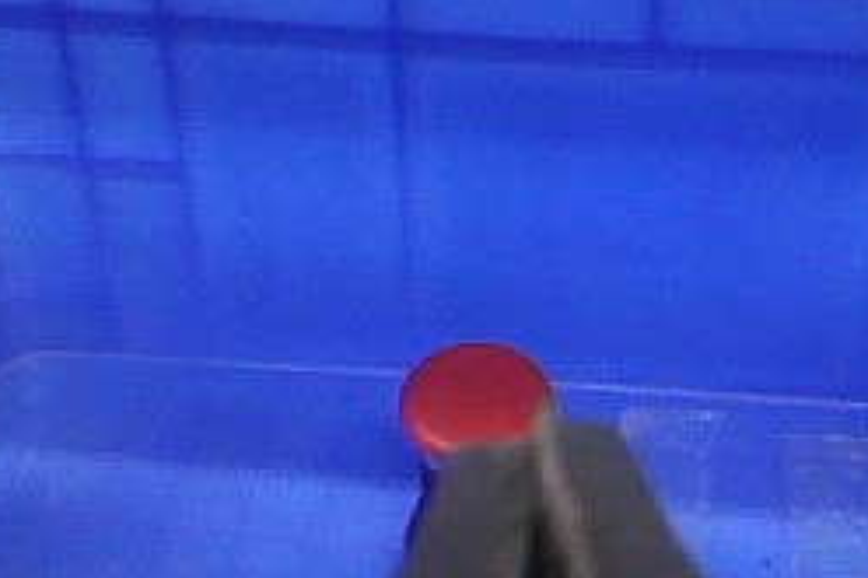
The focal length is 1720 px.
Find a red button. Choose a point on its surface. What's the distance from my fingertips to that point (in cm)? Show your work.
Where the fingertips would meet: at (547, 567), depth ≈ 11.7 cm
Red button: at (481, 394), depth ≈ 43.2 cm
Forward = object depth - fingertip depth = 43.2 - 11.7 = 31.5 cm
Right of the fingertips ≈ -0.8 cm
Down from the fingertips ≈ 4.3 cm
Distance = √(forward² + right² + down²) = √(31.5² + (-0.8)² + 4.3²) = 31.8 cm
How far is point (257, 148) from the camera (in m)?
0.49
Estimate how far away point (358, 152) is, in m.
0.49
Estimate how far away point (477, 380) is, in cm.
43.6
